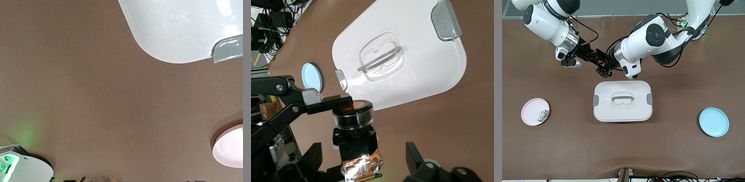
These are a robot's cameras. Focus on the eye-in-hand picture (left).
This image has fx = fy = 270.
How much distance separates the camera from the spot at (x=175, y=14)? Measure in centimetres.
29.4 centimetres
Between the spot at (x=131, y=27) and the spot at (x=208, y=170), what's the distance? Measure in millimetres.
612 millimetres
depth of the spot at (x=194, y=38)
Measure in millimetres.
311 millimetres
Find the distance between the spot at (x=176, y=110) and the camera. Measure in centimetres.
61.2 centimetres
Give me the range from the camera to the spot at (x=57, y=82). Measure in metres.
0.582 metres
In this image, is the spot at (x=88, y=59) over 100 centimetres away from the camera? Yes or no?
no
